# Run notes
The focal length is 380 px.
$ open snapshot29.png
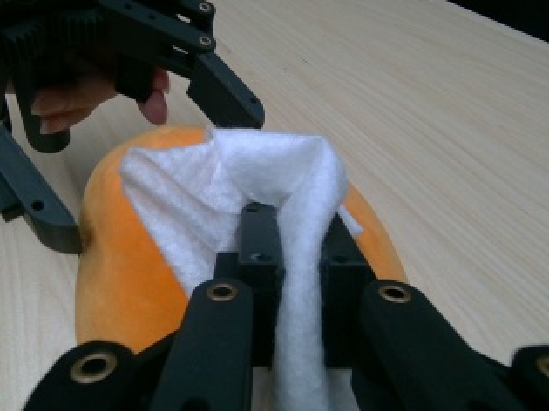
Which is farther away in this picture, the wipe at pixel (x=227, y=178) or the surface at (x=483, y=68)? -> the surface at (x=483, y=68)
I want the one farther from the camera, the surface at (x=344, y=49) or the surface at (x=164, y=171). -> the surface at (x=344, y=49)
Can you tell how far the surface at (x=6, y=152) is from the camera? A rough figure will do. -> 4 inches
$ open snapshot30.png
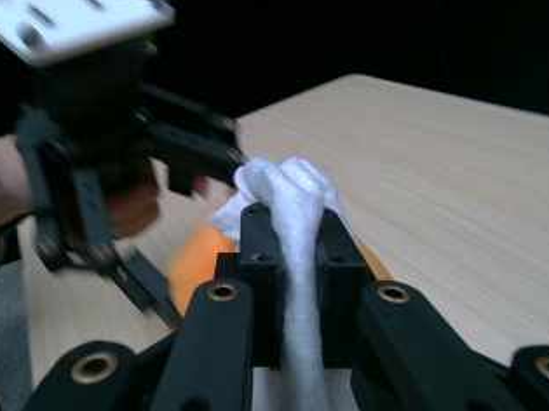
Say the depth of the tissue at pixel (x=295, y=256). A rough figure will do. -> 3 inches
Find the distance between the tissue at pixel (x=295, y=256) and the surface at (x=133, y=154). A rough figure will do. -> 5 inches
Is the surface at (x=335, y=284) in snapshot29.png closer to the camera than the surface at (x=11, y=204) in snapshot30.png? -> yes
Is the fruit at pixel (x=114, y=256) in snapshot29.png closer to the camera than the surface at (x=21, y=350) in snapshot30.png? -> yes
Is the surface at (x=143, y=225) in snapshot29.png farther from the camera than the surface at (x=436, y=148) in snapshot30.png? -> no
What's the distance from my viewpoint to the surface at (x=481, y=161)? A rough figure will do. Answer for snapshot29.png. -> 11 inches
